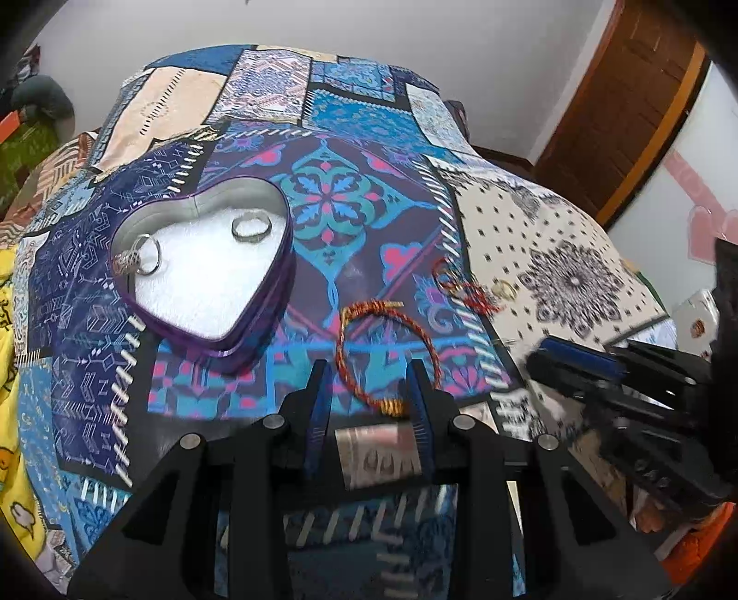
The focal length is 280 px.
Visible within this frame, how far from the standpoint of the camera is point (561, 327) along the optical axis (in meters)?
0.186

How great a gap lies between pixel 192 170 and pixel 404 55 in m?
1.420

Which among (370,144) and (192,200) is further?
(370,144)

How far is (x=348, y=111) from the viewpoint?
0.446 metres

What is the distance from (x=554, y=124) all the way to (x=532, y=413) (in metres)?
2.232

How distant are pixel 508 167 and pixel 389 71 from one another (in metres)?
1.577

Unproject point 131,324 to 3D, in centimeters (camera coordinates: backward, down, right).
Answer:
(-11.0, 1.4, -12.5)

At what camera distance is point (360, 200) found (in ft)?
0.600

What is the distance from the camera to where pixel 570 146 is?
1.371 metres

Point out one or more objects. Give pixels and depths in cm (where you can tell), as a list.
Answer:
- patchwork bedspread [351, 194]: 18.4 cm
- wooden door [623, 120]
- purple heart-shaped tin [139, 296]: 9.7 cm
- silver ornate ring [139, 259]

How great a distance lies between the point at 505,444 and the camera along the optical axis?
0.069m

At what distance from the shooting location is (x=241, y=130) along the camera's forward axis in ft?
0.686

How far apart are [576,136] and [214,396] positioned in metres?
2.203

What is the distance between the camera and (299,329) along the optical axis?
0.135 m

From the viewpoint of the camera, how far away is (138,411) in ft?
0.288

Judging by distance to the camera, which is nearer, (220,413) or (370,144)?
(220,413)

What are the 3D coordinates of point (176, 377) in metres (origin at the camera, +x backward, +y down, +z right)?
(-0.103, 0.036, -0.088)

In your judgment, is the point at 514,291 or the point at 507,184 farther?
the point at 507,184
